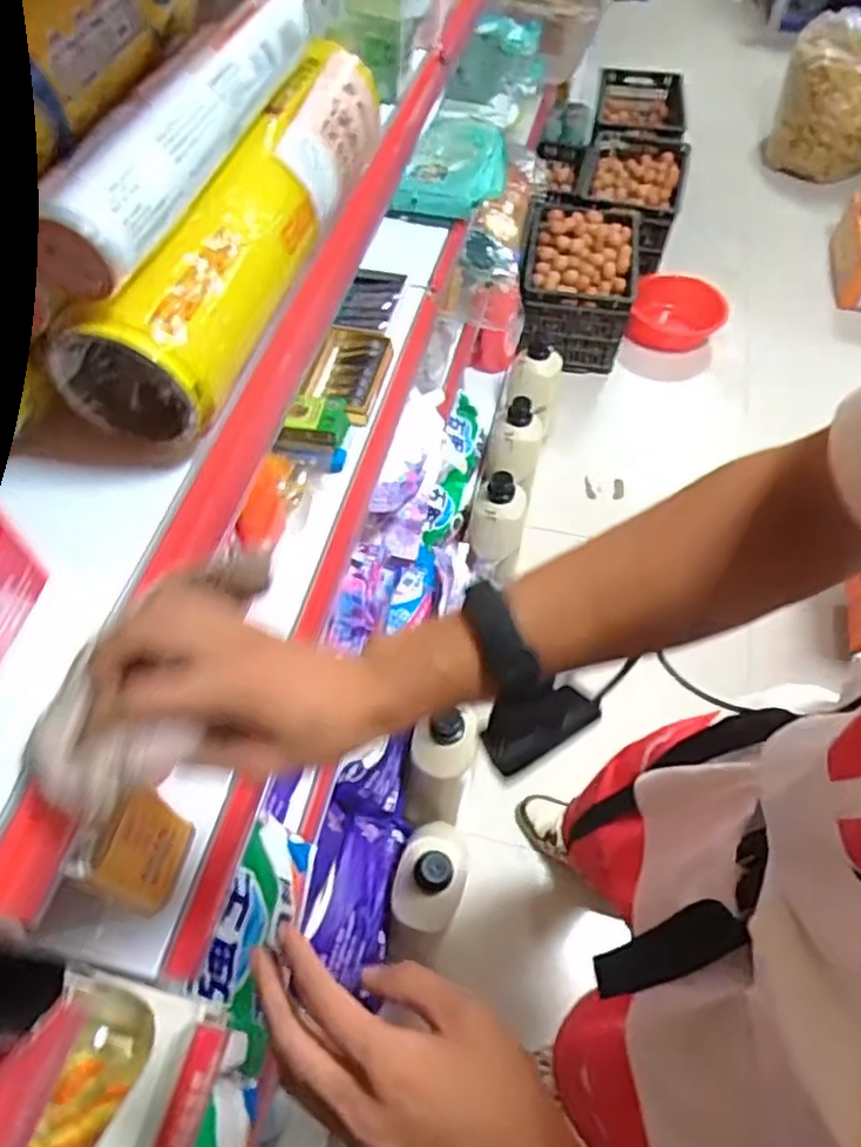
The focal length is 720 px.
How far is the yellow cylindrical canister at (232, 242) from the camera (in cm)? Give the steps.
Endpoints: (374, 83), (75, 414)
Real size ≈ 30.5 cm
Apparent size = √((374 − 75)² + (414 − 83)²) = 446 px
Depth = focal length × real size ÷ apparent size = 720 × 30.5 ÷ 446 = 49.2 cm
